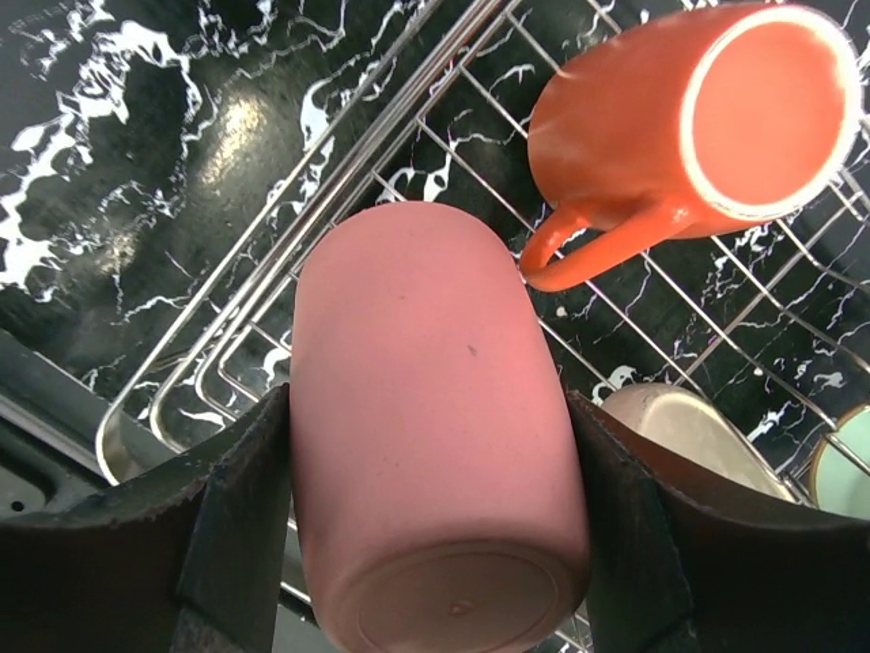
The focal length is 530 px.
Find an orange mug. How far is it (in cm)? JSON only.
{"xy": [708, 121], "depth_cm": 15.0}
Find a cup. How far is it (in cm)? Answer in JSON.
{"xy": [439, 486], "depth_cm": 9.0}
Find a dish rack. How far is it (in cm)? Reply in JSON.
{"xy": [741, 319], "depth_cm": 31.4}
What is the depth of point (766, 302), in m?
0.314
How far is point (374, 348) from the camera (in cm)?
11.0
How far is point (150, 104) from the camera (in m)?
0.240
